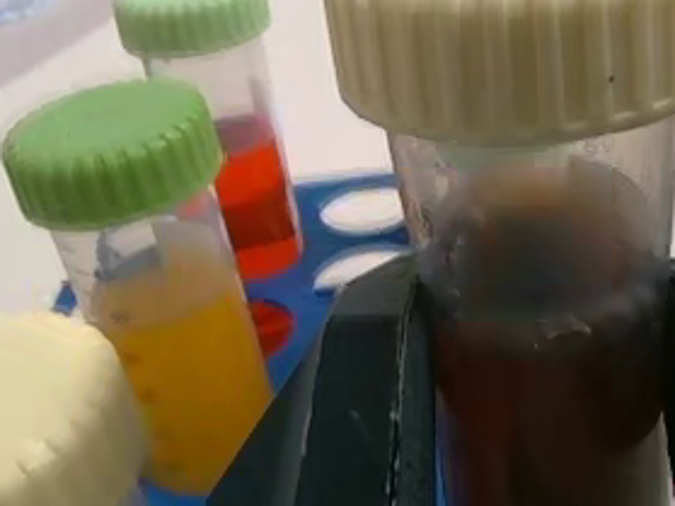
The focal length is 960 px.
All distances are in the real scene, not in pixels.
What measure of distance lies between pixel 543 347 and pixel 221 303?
0.104 meters

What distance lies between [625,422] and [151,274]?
99 mm

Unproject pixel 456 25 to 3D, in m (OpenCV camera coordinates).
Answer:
(0.008, -0.016, 0.066)

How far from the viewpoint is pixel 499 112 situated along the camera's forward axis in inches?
2.66

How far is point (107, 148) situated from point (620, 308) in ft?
0.319

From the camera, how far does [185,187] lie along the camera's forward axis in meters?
0.160

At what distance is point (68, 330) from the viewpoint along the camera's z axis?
0.115 m

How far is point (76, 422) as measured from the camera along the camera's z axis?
0.103m

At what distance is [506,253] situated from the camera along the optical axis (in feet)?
0.253

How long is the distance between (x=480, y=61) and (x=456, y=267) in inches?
0.81

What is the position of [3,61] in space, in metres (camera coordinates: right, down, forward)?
(-0.189, -0.110, 0.568)

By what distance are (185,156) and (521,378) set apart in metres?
0.090

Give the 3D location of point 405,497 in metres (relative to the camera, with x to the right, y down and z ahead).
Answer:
(0.005, 0.017, 0.066)

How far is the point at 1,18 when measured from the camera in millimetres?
633

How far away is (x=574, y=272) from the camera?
0.077 metres

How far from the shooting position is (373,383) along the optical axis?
0.073 m

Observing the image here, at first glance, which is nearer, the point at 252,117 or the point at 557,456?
the point at 557,456

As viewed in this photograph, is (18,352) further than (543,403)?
Yes

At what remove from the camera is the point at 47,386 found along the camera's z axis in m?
0.107

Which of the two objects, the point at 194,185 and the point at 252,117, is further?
the point at 252,117

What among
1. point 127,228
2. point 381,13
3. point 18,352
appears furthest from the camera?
point 127,228

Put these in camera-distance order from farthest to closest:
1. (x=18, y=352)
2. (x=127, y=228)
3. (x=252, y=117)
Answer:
1. (x=252, y=117)
2. (x=127, y=228)
3. (x=18, y=352)

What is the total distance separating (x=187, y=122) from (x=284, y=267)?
0.315ft
